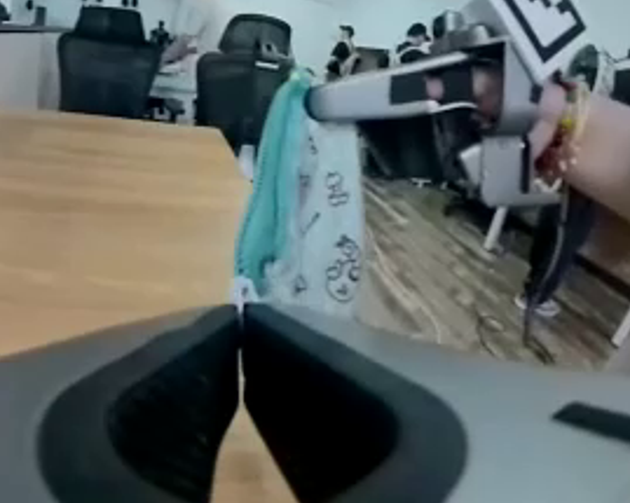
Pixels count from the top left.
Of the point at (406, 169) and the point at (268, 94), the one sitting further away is the point at (268, 94).
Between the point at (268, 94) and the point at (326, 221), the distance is 48 in.
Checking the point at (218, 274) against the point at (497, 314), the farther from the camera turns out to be the point at (497, 314).
